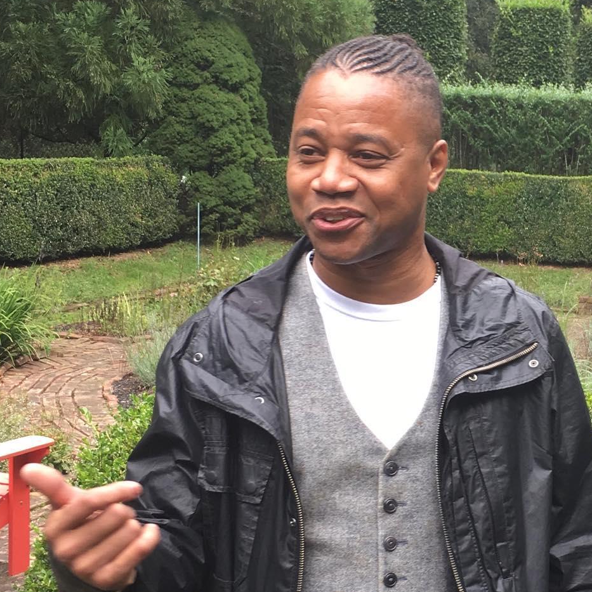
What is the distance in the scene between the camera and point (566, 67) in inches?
933

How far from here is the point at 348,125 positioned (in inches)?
61.6

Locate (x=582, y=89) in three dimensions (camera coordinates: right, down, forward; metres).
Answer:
(7.17, -5.16, 23.39)

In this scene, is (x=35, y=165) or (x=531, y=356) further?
(x=35, y=165)

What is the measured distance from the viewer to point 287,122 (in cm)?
2301

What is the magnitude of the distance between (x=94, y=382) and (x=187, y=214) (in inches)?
417

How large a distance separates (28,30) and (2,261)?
3.94 metres

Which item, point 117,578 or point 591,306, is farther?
point 591,306

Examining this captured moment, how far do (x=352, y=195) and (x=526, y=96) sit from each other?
17.1 m

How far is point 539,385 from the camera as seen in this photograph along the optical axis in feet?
5.34

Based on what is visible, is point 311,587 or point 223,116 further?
point 223,116

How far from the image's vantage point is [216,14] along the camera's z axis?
714 inches

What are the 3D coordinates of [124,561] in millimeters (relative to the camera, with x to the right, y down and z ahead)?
(-241, 372, 1324)

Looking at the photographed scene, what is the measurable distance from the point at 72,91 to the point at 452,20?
32.9 ft

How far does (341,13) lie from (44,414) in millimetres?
13922

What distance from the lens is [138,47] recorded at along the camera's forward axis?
1620 centimetres

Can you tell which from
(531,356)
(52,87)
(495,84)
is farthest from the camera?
(495,84)

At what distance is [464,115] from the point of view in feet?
59.8

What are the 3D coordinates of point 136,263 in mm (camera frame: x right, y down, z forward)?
(-2695, -557, 15909)

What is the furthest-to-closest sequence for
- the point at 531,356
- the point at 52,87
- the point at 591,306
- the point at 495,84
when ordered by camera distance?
the point at 495,84 > the point at 52,87 > the point at 591,306 > the point at 531,356

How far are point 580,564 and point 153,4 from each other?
16.2 meters

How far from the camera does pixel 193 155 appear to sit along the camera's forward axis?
1788 centimetres

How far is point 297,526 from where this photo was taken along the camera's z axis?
1.54 m
